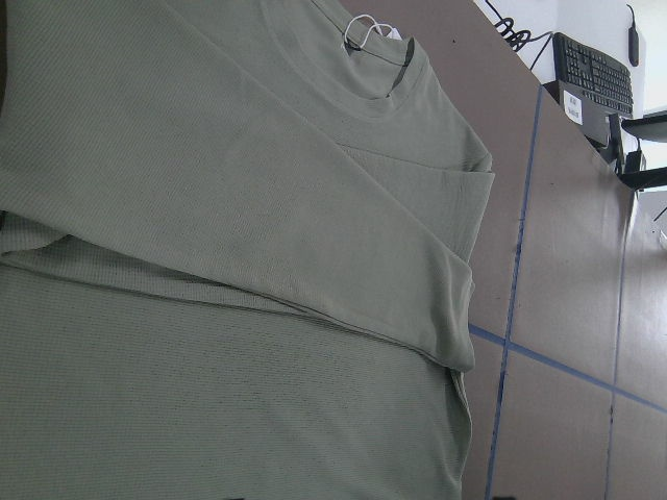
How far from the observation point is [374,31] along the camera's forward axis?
0.487 meters

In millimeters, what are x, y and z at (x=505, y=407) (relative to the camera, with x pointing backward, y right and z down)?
(-621, 220, 199)

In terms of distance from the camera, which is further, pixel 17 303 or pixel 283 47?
pixel 283 47

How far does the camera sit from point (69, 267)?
288mm

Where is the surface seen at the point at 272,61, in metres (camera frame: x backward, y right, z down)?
(-0.397, -0.050, -0.157)

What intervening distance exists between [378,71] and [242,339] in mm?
297

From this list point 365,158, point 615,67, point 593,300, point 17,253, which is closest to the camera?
point 17,253

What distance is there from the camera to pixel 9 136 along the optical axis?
0.272 m

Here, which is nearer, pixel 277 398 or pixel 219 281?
pixel 219 281

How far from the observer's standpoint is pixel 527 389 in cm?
66.4

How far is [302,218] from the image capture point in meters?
0.409

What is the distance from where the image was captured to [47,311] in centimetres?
28.0

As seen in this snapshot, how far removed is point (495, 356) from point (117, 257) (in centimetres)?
47.5

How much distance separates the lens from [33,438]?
10.71 inches

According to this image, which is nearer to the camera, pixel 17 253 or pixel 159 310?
pixel 17 253

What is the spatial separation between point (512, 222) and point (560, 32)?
23.53 inches

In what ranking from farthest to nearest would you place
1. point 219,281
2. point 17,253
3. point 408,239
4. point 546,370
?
point 546,370 → point 408,239 → point 219,281 → point 17,253

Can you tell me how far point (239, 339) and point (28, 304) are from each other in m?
0.141

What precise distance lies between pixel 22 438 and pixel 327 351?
229 mm

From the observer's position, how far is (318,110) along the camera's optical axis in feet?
1.404

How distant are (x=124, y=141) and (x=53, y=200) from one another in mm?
58

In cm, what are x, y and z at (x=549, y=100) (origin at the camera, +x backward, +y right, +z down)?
(-75.6, 33.6, -23.8)

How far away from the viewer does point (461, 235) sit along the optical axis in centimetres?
57.1
